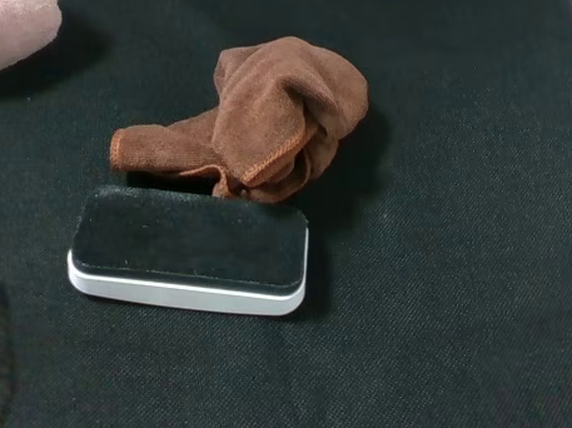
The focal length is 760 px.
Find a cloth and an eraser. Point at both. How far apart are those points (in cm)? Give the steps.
Cloth: pixel (268, 119), depth ≈ 41.4 cm
Eraser: pixel (189, 249), depth ≈ 40.9 cm
Offset across the image ≈ 8.2 cm
Depth offset = 41.4 − 40.9 = 0.5 cm
Straight-line distance = √(offset across the image² + depth offset²) = √(8.2² + 0.5²) = 8.2 cm
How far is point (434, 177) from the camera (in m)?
0.502
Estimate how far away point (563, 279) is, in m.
0.460
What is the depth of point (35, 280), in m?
0.421
